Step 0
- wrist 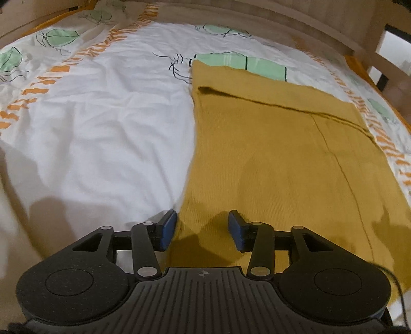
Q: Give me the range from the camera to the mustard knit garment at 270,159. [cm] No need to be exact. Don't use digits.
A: Nineteen centimetres.
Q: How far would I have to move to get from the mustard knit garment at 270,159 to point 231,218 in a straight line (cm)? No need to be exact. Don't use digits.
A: Nine centimetres.
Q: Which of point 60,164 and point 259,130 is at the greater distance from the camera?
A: Point 259,130.
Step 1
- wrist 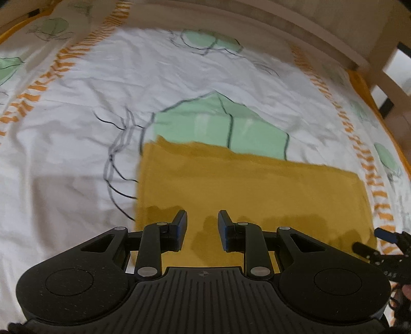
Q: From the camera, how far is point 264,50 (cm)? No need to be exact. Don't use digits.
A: Sixty centimetres.
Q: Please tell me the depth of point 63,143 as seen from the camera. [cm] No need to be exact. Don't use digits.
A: Twenty-one centimetres.
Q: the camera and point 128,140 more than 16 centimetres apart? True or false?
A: True.
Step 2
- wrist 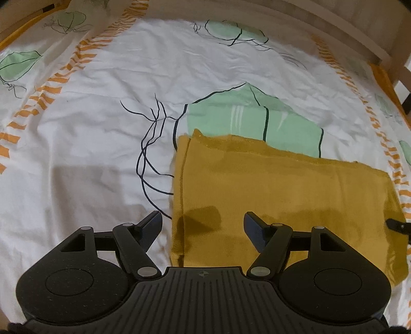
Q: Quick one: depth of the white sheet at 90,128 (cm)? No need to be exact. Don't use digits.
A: Twenty-two centimetres.
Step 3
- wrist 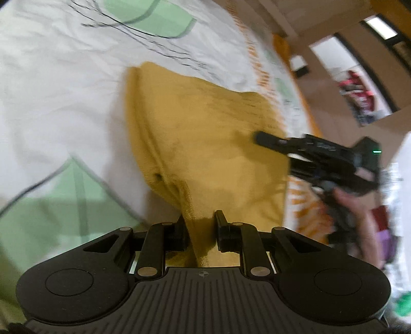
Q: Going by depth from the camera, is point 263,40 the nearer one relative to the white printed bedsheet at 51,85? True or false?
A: False.
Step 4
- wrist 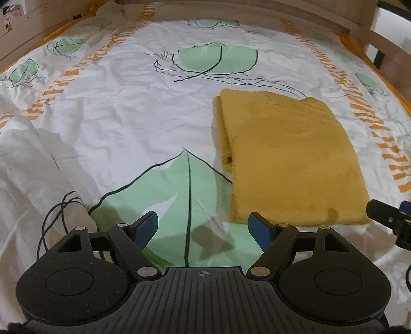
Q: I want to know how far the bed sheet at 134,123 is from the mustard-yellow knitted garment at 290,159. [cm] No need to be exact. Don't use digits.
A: Twenty-two centimetres.
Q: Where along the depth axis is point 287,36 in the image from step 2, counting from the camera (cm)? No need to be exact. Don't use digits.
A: Fifty-six centimetres.
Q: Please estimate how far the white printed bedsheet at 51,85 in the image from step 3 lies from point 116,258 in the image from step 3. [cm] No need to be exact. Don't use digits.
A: Fifteen centimetres.
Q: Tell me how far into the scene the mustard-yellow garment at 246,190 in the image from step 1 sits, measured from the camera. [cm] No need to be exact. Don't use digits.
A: Twenty-three centimetres.
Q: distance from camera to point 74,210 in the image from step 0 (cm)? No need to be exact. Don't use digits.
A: Thirteen centimetres.
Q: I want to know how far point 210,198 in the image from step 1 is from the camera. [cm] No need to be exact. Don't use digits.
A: Twenty-one centimetres.
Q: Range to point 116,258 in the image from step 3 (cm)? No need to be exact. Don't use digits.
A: Seven centimetres.
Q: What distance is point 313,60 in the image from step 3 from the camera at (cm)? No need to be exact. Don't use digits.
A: Eighty-eight centimetres.
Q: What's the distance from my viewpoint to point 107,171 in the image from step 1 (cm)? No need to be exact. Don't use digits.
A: Twenty-one centimetres.
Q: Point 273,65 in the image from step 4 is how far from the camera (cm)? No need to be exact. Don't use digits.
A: Forty-one centimetres.
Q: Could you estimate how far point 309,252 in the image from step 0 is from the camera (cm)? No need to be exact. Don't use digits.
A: Seven centimetres.
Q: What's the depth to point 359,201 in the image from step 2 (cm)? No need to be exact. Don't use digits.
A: Twenty-one centimetres.
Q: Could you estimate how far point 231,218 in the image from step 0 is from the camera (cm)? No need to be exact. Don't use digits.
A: Thirteen centimetres.
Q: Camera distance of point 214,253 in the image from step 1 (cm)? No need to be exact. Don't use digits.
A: Eighteen centimetres.
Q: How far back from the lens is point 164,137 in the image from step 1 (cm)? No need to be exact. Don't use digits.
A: Twenty-six centimetres.
